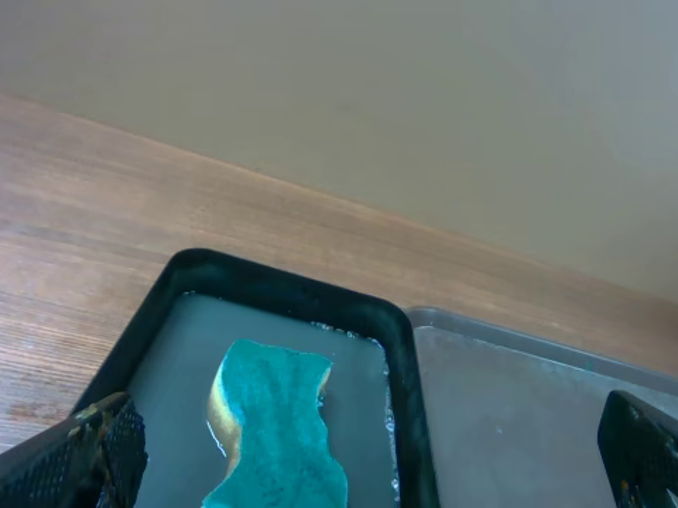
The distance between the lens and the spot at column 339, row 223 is 566 mm.
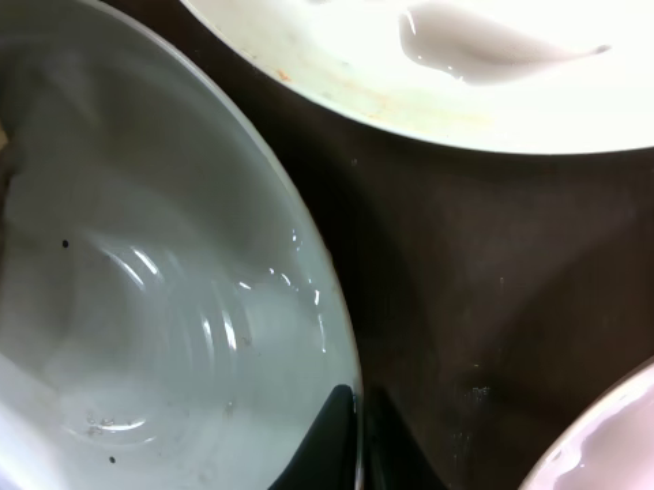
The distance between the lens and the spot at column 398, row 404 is 112 mm.
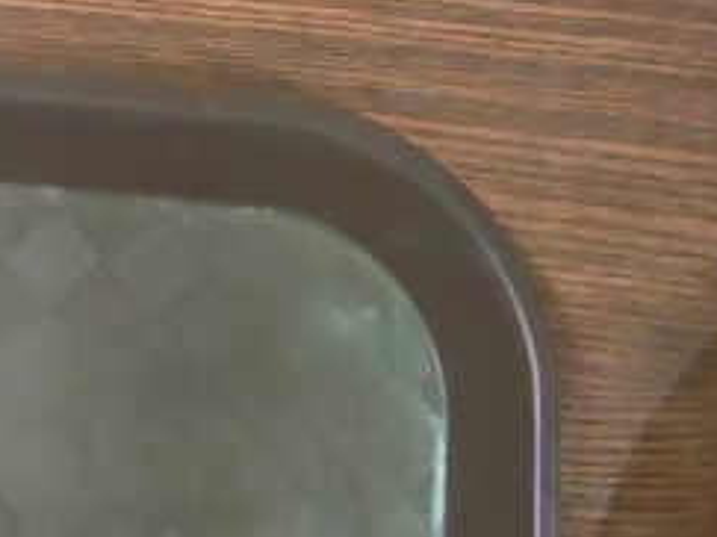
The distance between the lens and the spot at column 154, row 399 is 154 mm.
